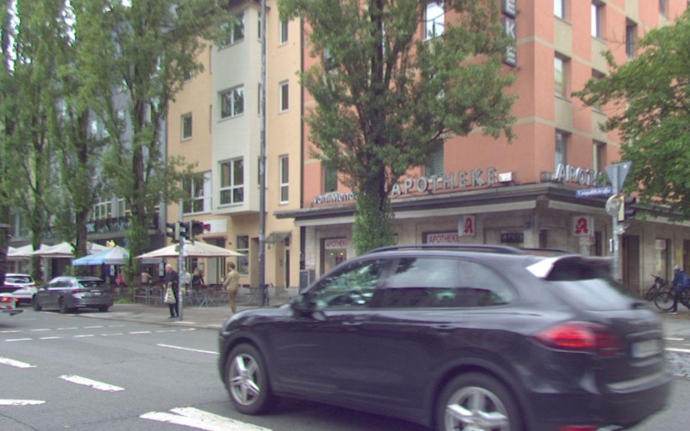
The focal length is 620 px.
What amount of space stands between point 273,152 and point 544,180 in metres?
16.1

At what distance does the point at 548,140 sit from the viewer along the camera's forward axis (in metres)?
22.7

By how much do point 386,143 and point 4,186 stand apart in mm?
30637

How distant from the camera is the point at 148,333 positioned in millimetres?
16417

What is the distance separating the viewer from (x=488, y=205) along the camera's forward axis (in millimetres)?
21793

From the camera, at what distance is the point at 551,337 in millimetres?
3994

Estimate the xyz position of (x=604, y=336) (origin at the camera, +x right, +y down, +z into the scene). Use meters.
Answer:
(1.62, 0.74, 3.73)

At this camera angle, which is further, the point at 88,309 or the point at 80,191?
the point at 80,191

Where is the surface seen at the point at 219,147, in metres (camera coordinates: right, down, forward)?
(-6.82, -3.63, 35.38)

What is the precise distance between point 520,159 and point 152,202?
18.6m

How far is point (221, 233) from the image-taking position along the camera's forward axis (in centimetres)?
3701

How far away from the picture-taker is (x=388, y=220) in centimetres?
2069

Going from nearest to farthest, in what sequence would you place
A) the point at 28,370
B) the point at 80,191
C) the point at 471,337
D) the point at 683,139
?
the point at 471,337
the point at 28,370
the point at 683,139
the point at 80,191

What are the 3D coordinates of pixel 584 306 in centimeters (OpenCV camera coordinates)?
(162, 60, 406)

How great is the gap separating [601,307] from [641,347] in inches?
19.2

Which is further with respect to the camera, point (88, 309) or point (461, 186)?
point (88, 309)

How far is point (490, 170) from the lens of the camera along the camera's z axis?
21423mm

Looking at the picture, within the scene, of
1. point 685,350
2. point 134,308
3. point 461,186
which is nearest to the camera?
point 685,350

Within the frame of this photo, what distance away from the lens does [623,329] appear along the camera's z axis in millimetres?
3712

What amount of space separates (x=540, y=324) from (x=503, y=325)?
0.86 feet

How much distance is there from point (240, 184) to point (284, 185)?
4.62 m

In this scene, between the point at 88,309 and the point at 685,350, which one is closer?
the point at 685,350

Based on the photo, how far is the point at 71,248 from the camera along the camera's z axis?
37.6 m
